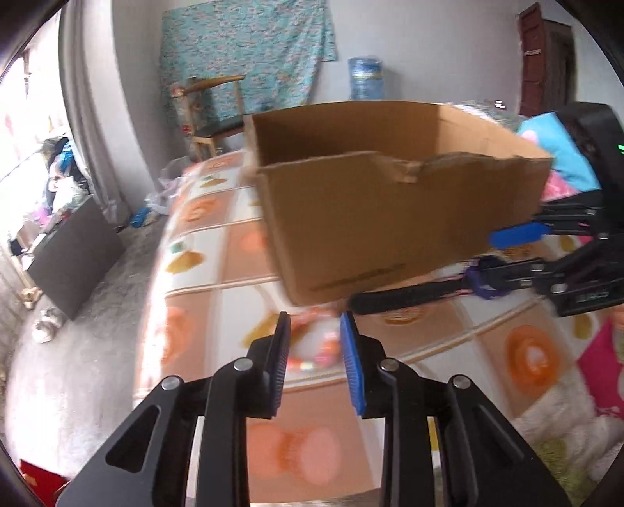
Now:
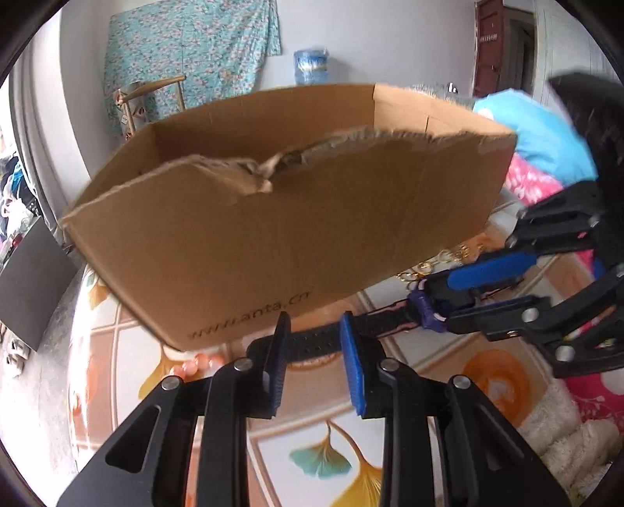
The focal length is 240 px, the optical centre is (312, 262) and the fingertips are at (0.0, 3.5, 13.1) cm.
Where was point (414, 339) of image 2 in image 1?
[470, 303]
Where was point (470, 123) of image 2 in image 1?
[520, 148]
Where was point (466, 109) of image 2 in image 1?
[514, 131]
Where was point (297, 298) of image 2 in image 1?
[395, 267]
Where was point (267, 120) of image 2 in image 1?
[352, 126]
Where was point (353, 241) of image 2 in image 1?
[443, 227]
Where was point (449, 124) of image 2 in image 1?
[503, 147]
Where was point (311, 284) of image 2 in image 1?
[408, 258]
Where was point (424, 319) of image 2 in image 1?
[477, 288]
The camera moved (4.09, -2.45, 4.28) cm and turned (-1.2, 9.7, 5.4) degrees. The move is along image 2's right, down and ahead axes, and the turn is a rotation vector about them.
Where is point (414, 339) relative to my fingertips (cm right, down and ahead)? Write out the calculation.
Same point in image 1: (470, 303)
Lens distortion: significant, but it mostly cancels in the depth
With the camera's turn undone = (470, 303) rotated by (1.2, -9.7, -5.4) degrees = (419, 283)
Parallax in y = 283 - 339 = -56 px
Pixels from centre = 283 - 262 = 21 px
Depth = (focal length · move down - pixels from centre · move ahead) / parallax = (240 · (-2.45) - 21 · 4.28) / (-56) = (-588 - 89.88) / (-56) = -677.88 / (-56) = 12.1 cm
Right of the camera ≈ 5.7 cm
Down from the camera ≈ 4.3 cm
Offset = (right, down, depth) - fingertips = (5.7, 4.3, 12.1) - (0.0, 3.5, 13.1) = (5.7, 0.8, -1.0) cm
If I closed now, would that point be between the fingertips? no
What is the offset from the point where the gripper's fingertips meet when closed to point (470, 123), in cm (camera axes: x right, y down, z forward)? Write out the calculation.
Same point in image 1: (520, 148)
Lens distortion: too large to triangulate
Depth ≈ 15.7 cm
Right of the camera ≈ 14.6 cm
Down from the camera ≈ -12.8 cm
Offset = (right, down, depth) - fingertips = (14.6, -12.8, 15.7) - (0.0, 3.5, 13.1) = (14.6, -16.3, 2.6) cm
If I closed now, would that point be between the fingertips? no
